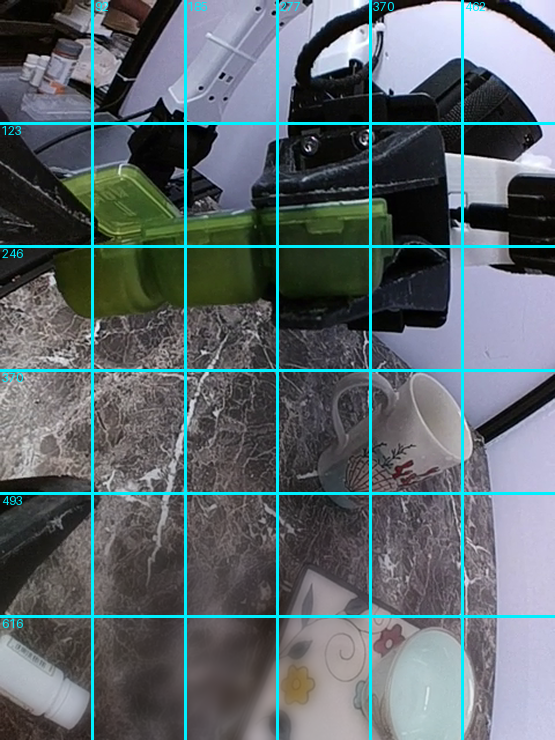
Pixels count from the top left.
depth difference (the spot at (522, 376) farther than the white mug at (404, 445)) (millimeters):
371
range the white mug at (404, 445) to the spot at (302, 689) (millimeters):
218
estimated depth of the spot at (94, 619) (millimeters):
197
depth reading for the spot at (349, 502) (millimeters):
376
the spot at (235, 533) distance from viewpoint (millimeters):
301
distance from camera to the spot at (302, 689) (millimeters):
229
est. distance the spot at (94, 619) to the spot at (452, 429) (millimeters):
343
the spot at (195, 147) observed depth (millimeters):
423
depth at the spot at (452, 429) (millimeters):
356
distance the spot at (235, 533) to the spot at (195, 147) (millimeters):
419
